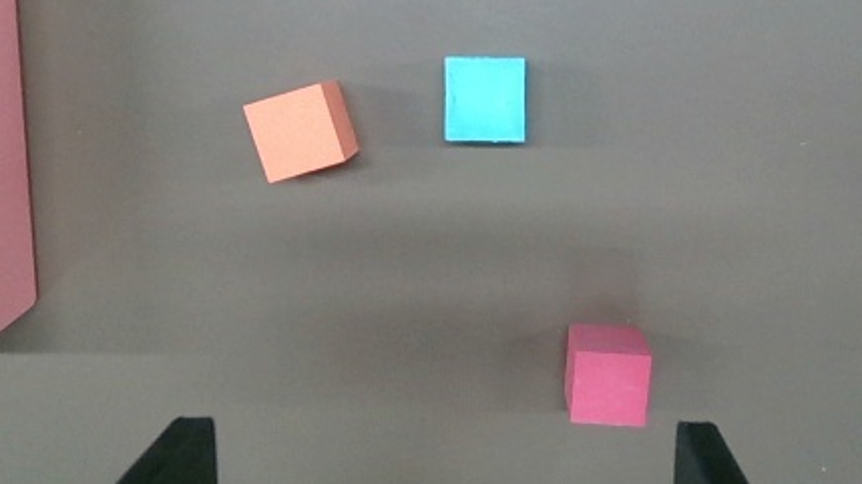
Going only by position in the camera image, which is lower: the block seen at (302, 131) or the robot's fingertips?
the robot's fingertips

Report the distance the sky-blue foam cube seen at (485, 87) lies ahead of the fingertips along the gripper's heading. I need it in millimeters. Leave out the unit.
408

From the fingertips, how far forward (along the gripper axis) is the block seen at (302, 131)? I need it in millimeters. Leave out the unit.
407

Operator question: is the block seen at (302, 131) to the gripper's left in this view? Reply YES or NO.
YES

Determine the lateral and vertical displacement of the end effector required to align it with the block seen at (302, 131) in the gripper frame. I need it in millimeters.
left: 133 / up: 37

